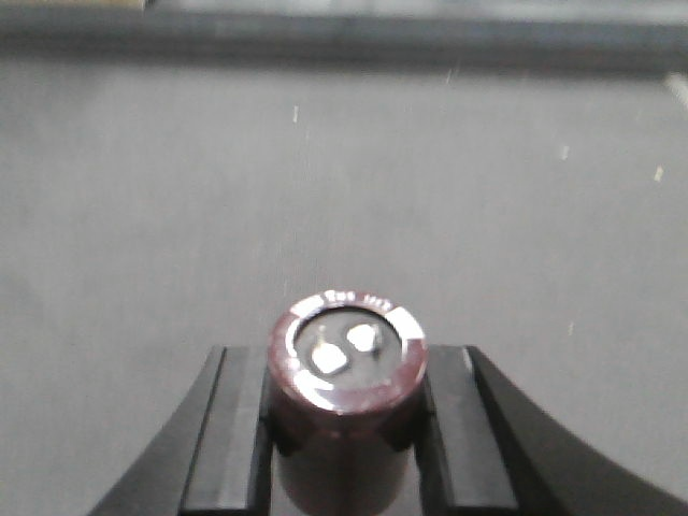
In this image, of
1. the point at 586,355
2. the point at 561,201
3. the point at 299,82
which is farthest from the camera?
the point at 299,82

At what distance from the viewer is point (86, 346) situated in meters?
0.405

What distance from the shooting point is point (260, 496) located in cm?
7.7

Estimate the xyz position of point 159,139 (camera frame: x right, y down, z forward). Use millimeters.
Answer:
(-200, -114, 585)

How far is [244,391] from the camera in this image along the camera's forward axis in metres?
0.094

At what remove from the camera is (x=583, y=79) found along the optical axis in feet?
2.307

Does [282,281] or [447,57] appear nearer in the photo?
[282,281]

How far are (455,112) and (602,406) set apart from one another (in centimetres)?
37.8

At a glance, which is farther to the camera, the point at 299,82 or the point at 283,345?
the point at 299,82

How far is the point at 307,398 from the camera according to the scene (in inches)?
3.55

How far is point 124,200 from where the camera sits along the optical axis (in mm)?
516

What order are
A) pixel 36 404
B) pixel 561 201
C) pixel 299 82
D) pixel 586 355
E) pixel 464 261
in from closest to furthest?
pixel 36 404, pixel 586 355, pixel 464 261, pixel 561 201, pixel 299 82

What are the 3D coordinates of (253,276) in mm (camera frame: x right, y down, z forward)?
(-77, 29, 456)

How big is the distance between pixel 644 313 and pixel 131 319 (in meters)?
0.416

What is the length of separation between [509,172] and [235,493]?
0.539 meters

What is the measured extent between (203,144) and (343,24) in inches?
9.22

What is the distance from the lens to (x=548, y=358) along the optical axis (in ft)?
1.349

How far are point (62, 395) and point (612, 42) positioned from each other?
702 millimetres

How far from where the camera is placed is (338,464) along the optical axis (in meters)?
0.097

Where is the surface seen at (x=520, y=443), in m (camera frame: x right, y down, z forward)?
(0.025, 0.028, 0.076)

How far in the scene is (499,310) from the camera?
0.441m

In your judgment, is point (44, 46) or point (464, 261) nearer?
point (464, 261)

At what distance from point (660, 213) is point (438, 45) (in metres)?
0.328
